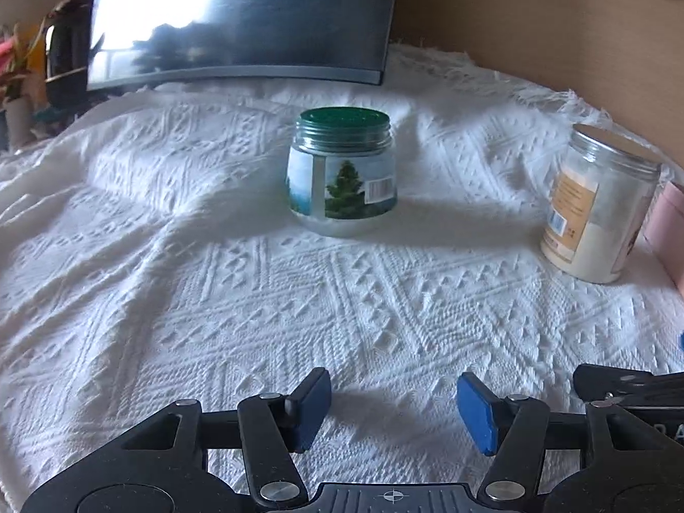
Question: I need the width of the green-lidded jar @ x=340, y=175. I need it in cm.
Answer: 7.5

Question: Let me know the depth of the dark monitor @ x=196, y=14. I need it in cm.
Answer: 38.7

